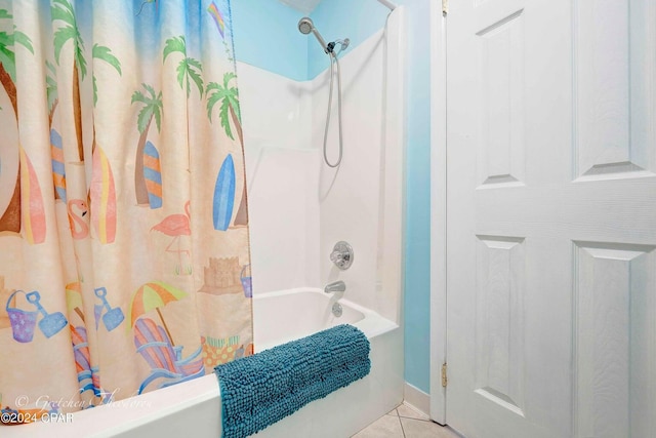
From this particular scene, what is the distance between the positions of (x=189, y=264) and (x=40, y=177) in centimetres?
37

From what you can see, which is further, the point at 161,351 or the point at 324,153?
the point at 324,153

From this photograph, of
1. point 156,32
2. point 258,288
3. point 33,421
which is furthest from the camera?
point 258,288

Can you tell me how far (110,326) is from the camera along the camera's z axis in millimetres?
705

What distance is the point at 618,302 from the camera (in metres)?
0.69

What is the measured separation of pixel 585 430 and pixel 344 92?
160 cm

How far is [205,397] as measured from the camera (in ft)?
2.20

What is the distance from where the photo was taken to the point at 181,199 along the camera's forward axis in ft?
2.48

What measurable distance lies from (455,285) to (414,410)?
571 mm

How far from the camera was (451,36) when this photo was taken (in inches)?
40.7

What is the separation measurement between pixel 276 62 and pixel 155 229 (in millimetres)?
1377

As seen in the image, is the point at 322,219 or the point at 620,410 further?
the point at 322,219

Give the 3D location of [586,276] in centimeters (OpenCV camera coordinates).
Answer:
(70, 16, 74)

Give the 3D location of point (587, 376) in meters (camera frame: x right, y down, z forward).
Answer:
(0.70, 0.43, 0.74)

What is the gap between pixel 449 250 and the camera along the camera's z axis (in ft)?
3.43

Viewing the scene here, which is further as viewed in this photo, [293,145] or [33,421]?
[293,145]

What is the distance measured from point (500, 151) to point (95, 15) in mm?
1209

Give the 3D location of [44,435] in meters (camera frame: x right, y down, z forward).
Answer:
(-0.56, 0.43, 0.54)

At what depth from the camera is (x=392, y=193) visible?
1209 mm

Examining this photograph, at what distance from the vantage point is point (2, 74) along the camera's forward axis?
0.61 metres

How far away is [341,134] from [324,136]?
0.46ft

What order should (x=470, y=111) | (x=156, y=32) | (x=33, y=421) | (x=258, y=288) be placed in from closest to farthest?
(x=33, y=421)
(x=156, y=32)
(x=470, y=111)
(x=258, y=288)

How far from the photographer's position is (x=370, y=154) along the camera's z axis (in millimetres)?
1348
